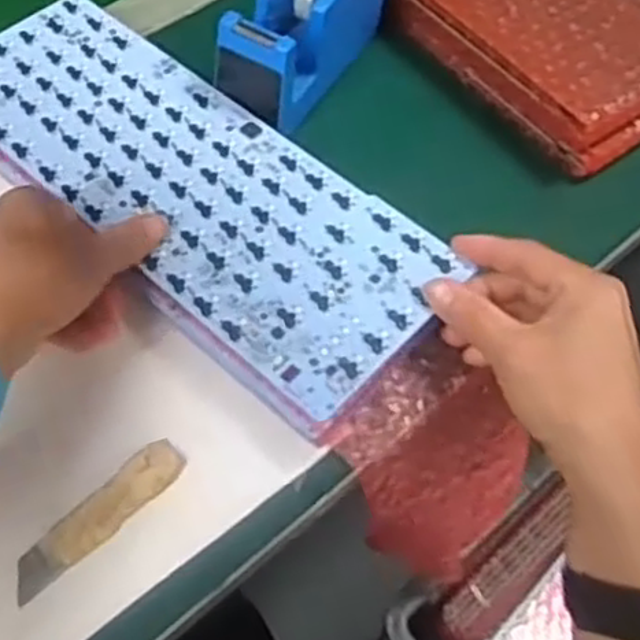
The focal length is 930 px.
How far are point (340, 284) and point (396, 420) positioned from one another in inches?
2.79

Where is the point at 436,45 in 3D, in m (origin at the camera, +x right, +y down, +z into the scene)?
(0.075, -0.179, 0.601)

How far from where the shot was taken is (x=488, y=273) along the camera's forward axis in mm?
481

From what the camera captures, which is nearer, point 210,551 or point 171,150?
point 210,551

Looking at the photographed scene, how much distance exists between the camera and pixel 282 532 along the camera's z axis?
44.0 cm

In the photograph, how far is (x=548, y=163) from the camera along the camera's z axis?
0.576 meters

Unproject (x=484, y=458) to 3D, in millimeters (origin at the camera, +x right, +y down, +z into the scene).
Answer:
(88, 74, 538)

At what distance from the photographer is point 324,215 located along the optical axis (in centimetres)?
48.9

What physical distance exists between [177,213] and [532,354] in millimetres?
187

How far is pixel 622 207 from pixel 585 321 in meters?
0.496

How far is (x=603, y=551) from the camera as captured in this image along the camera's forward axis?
1.377ft

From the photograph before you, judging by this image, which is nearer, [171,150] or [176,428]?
[176,428]

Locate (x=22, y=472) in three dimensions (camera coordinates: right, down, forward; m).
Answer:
(-0.140, 0.071, 0.437)

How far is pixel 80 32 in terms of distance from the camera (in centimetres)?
54.6

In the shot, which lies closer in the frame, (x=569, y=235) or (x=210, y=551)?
(x=210, y=551)

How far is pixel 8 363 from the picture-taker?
1.184 feet

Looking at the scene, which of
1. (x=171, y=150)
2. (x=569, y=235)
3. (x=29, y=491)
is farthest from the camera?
(x=569, y=235)

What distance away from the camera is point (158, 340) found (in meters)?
0.467

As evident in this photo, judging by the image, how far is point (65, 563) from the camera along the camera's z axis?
0.410 m

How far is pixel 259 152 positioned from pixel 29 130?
0.426ft

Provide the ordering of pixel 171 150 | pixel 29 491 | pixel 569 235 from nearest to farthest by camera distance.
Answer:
pixel 29 491
pixel 171 150
pixel 569 235

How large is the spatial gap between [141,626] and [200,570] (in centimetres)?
3.5

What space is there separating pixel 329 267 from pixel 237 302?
0.052 m
